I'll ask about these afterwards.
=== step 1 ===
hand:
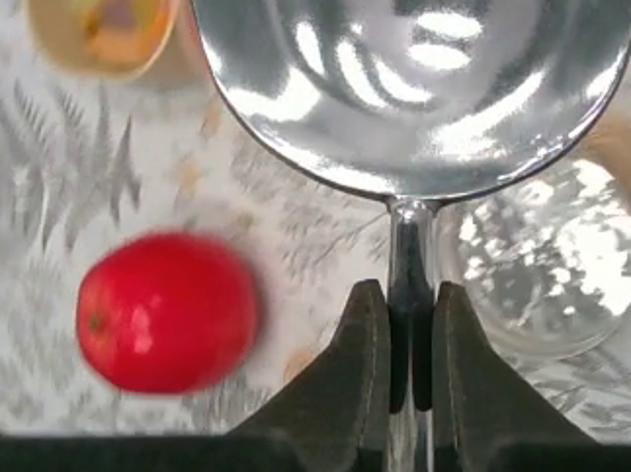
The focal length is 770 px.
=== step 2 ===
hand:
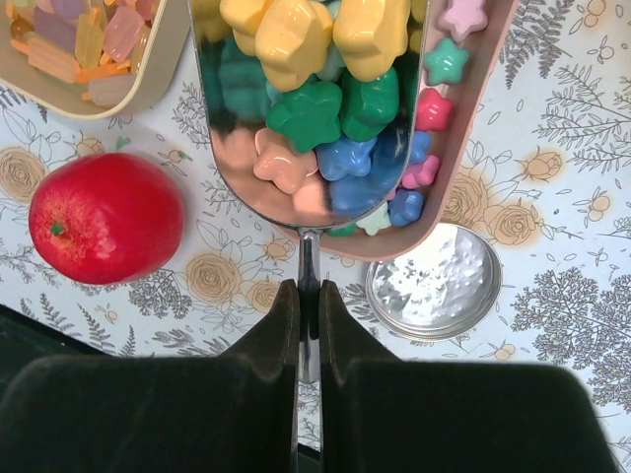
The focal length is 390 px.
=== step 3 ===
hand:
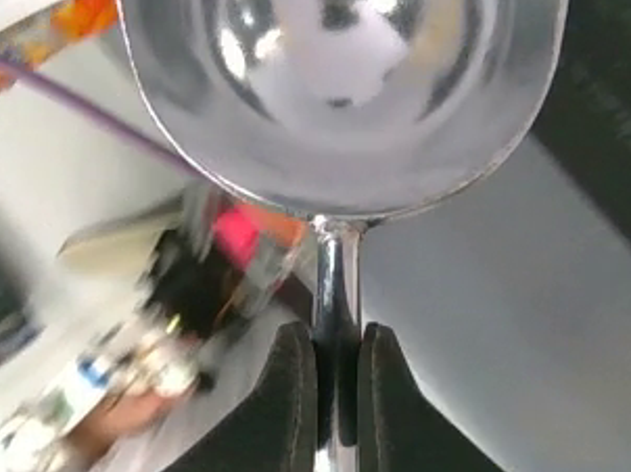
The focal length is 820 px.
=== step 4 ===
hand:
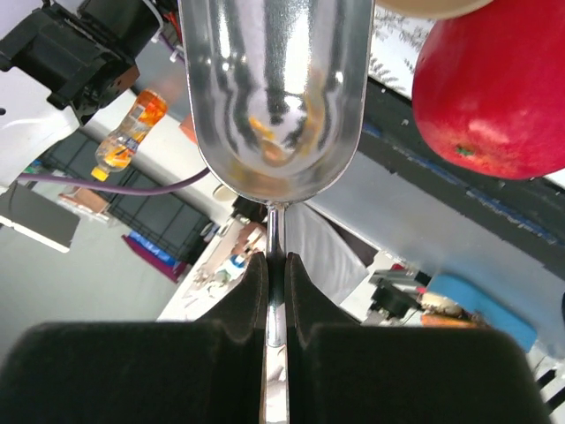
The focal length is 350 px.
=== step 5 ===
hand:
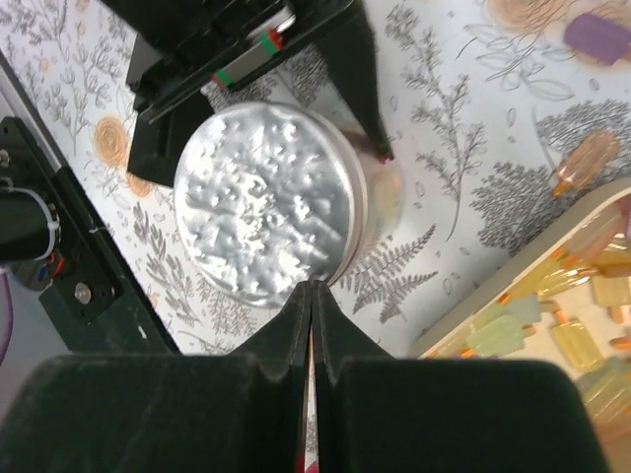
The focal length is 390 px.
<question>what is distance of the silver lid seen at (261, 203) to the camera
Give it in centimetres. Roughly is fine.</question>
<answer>15</answer>
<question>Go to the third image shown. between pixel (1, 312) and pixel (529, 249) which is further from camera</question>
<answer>pixel (1, 312)</answer>
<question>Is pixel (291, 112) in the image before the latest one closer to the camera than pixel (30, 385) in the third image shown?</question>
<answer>yes</answer>
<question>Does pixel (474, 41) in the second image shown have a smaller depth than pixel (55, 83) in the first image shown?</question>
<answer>yes</answer>
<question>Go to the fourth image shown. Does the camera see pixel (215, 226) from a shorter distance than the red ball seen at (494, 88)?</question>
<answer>no</answer>
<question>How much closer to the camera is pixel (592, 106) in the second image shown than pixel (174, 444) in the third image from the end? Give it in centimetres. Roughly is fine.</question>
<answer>82</answer>
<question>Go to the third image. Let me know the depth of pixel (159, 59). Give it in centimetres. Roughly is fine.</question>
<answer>11</answer>
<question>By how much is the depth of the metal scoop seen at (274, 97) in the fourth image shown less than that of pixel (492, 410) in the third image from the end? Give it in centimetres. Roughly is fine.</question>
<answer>61</answer>
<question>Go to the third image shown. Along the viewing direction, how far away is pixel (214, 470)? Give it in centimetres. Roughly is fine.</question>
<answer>8</answer>
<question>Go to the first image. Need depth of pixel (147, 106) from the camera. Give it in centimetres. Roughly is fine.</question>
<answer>42</answer>
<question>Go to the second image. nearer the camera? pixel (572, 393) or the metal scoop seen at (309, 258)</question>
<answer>pixel (572, 393)</answer>
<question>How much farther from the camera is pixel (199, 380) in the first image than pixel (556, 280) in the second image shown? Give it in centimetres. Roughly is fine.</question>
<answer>10</answer>
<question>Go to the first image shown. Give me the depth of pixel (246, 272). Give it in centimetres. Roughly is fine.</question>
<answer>37</answer>
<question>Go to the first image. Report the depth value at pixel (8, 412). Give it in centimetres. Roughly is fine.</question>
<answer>52</answer>
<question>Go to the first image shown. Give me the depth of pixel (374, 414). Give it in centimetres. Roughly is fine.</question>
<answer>8</answer>
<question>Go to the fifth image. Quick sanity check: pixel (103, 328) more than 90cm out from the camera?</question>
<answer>no</answer>
